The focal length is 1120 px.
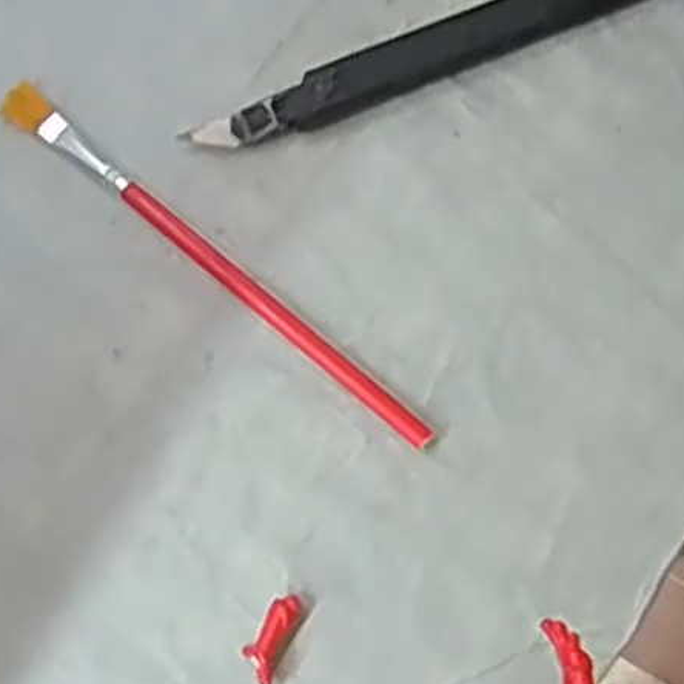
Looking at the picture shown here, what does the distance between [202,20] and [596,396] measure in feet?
0.509

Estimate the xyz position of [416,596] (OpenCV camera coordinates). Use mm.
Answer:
(19, 66, 291)

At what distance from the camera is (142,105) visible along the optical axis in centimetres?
31.8

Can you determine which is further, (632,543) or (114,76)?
(114,76)

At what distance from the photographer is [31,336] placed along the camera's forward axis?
30.9cm

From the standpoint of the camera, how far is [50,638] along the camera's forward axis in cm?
29.4

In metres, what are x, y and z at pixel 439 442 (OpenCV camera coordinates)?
(0.026, 0.027, 0.299)

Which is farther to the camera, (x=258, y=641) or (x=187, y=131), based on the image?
(x=187, y=131)

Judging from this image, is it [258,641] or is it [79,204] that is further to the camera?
[79,204]

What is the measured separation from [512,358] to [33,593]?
14.1 centimetres

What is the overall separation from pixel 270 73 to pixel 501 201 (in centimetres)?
7.6

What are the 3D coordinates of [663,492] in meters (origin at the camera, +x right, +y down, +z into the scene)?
(0.084, 0.039, 0.294)

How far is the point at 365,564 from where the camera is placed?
0.964 feet

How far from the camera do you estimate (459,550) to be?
0.293 metres

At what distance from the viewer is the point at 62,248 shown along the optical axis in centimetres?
31.4

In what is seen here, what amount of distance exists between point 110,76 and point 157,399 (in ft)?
0.310

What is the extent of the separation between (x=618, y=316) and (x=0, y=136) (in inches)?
7.12

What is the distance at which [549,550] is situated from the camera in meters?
0.292

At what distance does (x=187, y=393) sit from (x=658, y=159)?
0.482 feet

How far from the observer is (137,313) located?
0.309m

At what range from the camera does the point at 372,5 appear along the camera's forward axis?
32.4 cm
